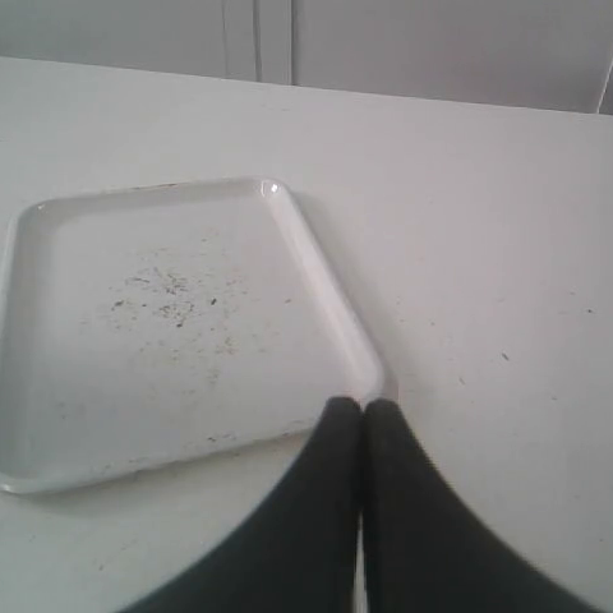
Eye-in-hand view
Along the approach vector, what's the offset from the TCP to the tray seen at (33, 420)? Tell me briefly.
17.3 cm in the pointing direction.
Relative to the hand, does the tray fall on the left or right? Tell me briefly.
Left, judging by the image.
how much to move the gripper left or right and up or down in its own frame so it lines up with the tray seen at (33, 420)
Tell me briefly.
You'd move 16.1 cm left and 10.5 cm down.
